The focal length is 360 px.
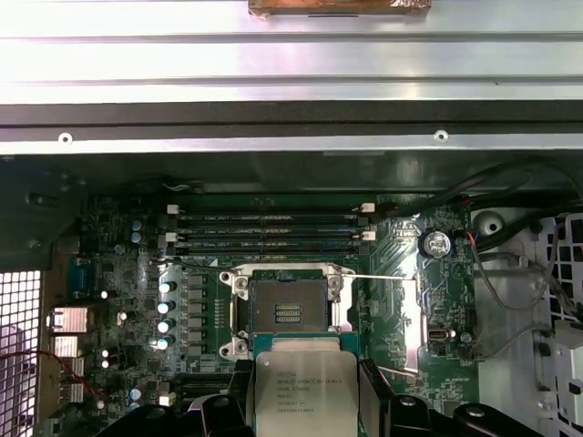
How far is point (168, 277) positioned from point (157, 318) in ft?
0.104

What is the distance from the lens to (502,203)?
0.297 meters

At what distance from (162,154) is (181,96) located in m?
0.198

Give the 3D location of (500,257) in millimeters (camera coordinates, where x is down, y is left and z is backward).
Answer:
(28, -170, -292)

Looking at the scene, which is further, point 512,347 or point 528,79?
point 528,79

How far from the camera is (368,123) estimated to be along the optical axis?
0.433 ft

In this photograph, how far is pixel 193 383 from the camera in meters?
0.266

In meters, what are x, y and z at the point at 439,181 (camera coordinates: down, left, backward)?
(-0.028, -0.101, -0.246)

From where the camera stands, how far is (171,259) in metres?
0.274

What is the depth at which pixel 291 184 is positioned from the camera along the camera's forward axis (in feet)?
0.832

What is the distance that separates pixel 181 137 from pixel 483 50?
11.84 inches

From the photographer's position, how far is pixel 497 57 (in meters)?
0.312

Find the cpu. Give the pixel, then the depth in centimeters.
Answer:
(293, 394), 14.6 centimeters

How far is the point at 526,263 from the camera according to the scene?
287 millimetres

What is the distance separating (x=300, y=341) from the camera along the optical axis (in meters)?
0.150

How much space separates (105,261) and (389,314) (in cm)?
22.2

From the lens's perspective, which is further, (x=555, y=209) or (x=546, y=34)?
(x=546, y=34)

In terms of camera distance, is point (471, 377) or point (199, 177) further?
point (471, 377)
